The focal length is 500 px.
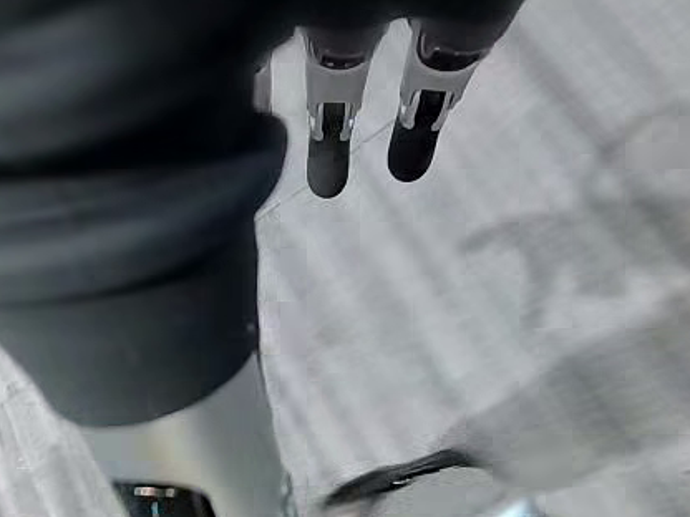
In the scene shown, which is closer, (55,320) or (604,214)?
(55,320)

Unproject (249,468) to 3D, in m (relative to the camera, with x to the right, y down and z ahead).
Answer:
(-0.017, 0.038, 0.090)

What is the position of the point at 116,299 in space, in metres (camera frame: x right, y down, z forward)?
(-0.026, 0.005, 0.055)

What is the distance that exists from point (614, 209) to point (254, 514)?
0.45 metres

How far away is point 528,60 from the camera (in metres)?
0.50

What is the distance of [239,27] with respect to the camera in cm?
4.9

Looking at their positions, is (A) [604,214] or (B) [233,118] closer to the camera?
(B) [233,118]

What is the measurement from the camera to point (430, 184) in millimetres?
517

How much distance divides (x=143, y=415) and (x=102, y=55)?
47 millimetres

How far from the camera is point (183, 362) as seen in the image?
0.206 feet

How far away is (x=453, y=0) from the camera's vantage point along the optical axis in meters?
0.07

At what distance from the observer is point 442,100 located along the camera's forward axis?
0.530 ft

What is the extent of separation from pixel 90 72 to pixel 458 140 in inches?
19.56

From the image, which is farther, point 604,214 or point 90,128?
point 604,214

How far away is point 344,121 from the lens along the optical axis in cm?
16.6

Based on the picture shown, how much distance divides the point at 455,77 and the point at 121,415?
127 mm

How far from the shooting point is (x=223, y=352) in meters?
0.07

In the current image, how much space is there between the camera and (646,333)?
17.73 inches

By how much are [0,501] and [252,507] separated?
31.37 inches

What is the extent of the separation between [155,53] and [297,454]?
542 mm

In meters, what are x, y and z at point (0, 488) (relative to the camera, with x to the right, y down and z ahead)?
(-0.492, 0.329, 0.670)
